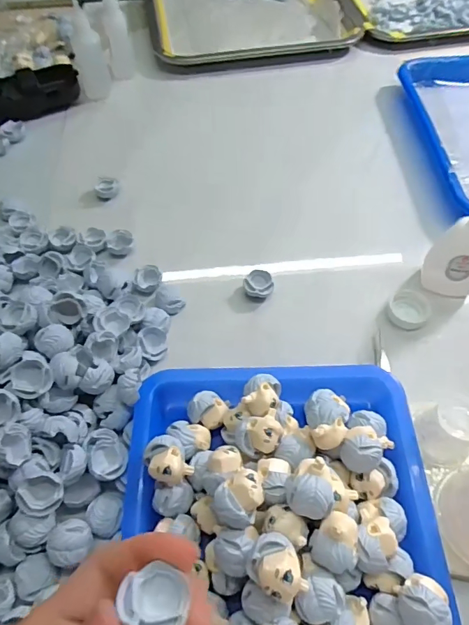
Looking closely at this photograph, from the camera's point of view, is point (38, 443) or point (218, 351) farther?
point (218, 351)

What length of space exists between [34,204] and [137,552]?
0.341 m

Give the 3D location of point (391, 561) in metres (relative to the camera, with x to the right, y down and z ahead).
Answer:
(0.083, 0.131, 0.232)

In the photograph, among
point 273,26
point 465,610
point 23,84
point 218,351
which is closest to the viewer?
point 465,610

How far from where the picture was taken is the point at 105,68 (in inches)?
19.87

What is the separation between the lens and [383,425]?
27.6 centimetres

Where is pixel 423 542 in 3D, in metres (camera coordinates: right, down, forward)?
(0.104, 0.127, 0.242)

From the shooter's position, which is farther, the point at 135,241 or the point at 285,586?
the point at 135,241

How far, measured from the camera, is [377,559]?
22.2 centimetres

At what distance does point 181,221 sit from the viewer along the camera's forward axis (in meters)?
0.424

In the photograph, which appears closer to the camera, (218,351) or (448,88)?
(218,351)

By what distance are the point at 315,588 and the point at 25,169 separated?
43.0 cm

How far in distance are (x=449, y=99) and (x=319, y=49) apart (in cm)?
17.9

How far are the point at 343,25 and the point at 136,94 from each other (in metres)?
0.276

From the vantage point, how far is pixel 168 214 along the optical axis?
0.425 metres

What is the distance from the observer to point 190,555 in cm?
15.5

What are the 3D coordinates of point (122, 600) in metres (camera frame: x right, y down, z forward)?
(-0.037, 0.095, 0.144)

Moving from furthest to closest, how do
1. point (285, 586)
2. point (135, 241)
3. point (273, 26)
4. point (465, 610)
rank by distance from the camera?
point (273, 26), point (135, 241), point (465, 610), point (285, 586)

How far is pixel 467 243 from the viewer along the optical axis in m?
0.317

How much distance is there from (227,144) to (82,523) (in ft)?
1.308

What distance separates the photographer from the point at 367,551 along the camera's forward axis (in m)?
0.223

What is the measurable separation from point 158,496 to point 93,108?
43.4 centimetres

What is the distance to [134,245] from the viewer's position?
1.255ft
